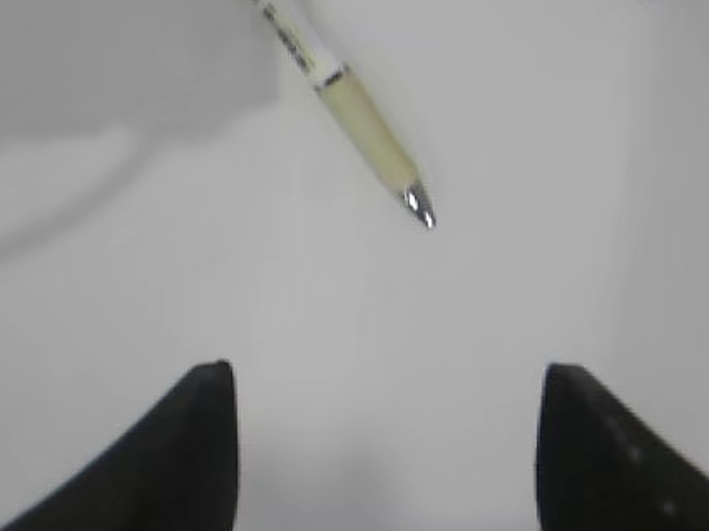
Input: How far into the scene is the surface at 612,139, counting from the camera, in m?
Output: about 0.263 m
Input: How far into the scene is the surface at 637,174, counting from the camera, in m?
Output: about 0.268 m
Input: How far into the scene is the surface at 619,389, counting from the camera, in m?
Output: about 0.283 m
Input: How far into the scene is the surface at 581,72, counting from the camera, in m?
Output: about 0.255 m
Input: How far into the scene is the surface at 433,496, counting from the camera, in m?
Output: about 0.272 m
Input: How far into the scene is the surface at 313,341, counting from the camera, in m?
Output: about 0.250 m
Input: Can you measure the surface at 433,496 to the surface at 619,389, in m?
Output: about 0.073 m
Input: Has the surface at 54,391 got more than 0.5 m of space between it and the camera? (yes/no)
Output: no
